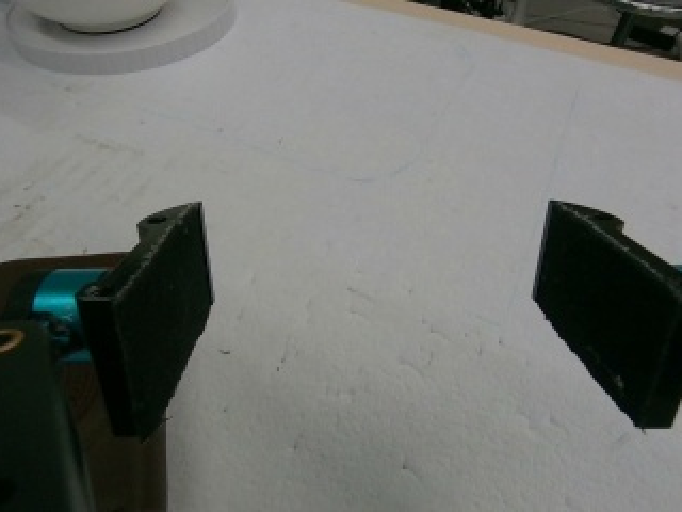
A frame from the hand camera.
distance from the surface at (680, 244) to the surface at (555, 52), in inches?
Approx. 7.3 inches
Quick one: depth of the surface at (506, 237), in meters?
Approx. 0.222 meters
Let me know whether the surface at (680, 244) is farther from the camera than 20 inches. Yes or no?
No
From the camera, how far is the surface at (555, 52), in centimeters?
Approx. 33.9 centimeters
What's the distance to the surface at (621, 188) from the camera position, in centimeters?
Approx. 24.5 centimeters
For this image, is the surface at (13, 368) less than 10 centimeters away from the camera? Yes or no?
Yes
